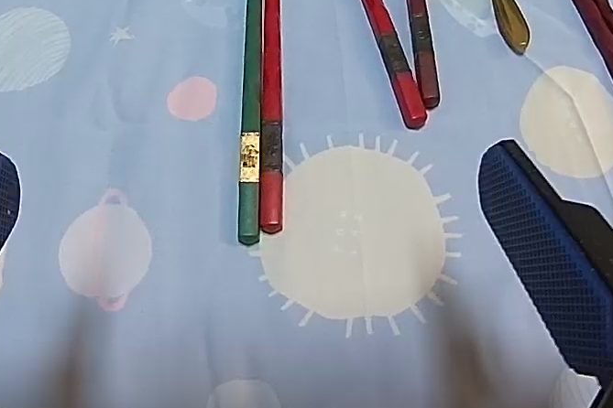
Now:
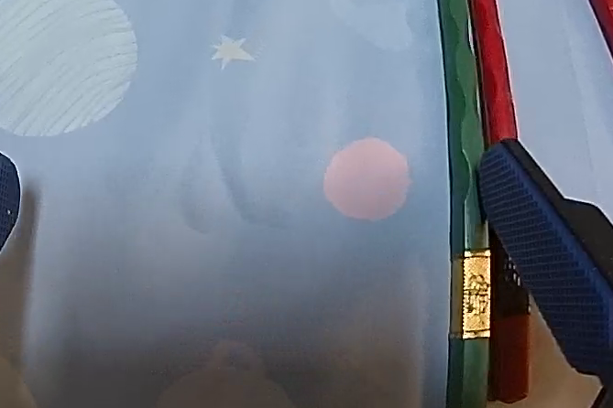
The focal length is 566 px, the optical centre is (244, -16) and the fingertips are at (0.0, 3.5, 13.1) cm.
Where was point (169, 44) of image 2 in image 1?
[89, 36]
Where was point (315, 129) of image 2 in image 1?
[166, 72]
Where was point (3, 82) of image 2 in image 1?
out of view
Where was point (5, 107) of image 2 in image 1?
out of view
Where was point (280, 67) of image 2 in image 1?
[149, 41]
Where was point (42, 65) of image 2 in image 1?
[16, 53]
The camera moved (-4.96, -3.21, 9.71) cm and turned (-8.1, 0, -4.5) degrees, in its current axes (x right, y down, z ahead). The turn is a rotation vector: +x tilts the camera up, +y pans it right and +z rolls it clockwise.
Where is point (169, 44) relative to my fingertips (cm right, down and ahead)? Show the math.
Match in image 1: (89, 36)
Lens distortion: small
Corrected for the turn = (89, 36) rotated by (8.1, 0, 4.5) degrees = (89, -56)
Parallax in y = -56 - 44 = -100 px
Pixels from centre = -56 - (-16) = -40 px
Depth = (focal length · move down - pixels from centre · move ahead) / parallax = (566 · (-3.21) - (-40) · 9.71) / (-100) = (-1816.86 - (-388.4)) / (-100) = -1428.46 / (-100) = 14.3 cm
Right of the camera = (x - centre x) · depth / focal length = (169 - 244) · 14.3 / 566 = -1.9 cm
Down from the camera = (y - centre y) · depth / focal length = (44 - (-16)) · 14.3 / 566 = 1.5 cm
From the fingertips = (right, down, depth) - fingertips = (-1.9, 1.5, 14.3) - (0.0, 3.5, 13.1) = (-1.9, -2.0, 1.2) cm
Is that point where the fingertips would close? no
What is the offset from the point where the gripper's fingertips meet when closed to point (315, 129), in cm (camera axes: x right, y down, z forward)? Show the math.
Match in image 1: (166, 72)
Lens distortion: small
Corrected for the turn = (166, 72) rotated by (8.1, 0, 4.5) degrees = (163, -15)
Parallax in x = 163 - 315 = -152 px
Pixels from centre = 163 - 244 = -81 px
Depth = (focal length · move right - pixels from centre · move ahead) / parallax = (566 · (-4.96) - (-81) · 9.71) / (-152) = (-2807.36 - (-786.51)) / (-152) = -2020.85 / (-152) = 13.3 cm
Right of the camera = (x - centre x) · depth / focal length = (315 - 244) · 13.3 / 566 = 1.7 cm
Down from the camera = (y - centre y) · depth / focal length = (129 - (-16)) · 13.3 / 566 = 3.4 cm
From the fingertips = (right, down, depth) - fingertips = (1.7, 3.4, 13.3) - (0.0, 3.5, 13.1) = (1.7, -0.1, 0.2) cm
Is that point where the fingertips would close? yes
